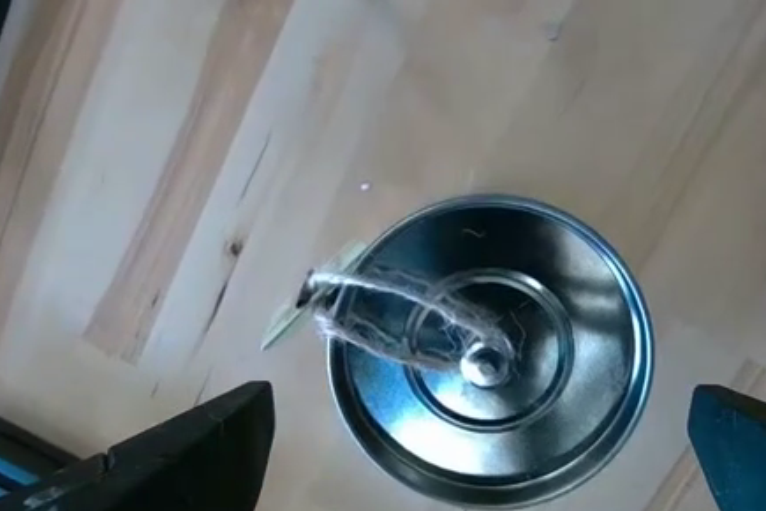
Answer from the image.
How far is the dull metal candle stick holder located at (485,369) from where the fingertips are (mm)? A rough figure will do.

About 23 millimetres from the dull metal candle stick holder located at (485,369).

